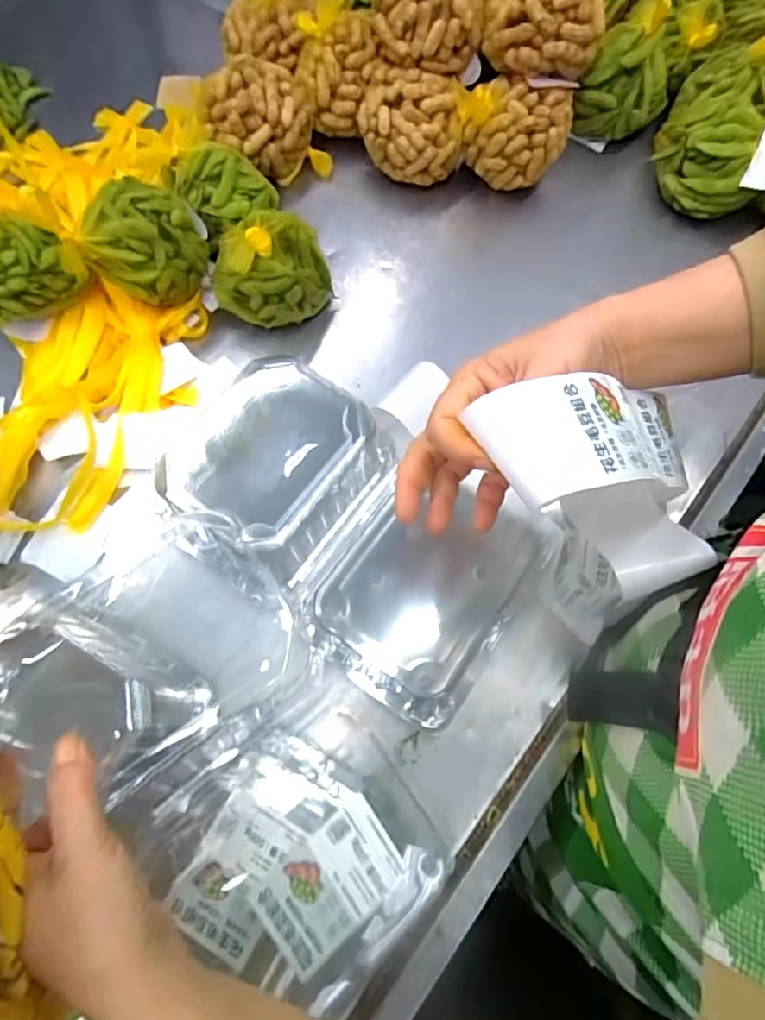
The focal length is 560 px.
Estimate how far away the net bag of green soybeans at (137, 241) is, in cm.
51.9
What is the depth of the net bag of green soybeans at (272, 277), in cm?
53.3
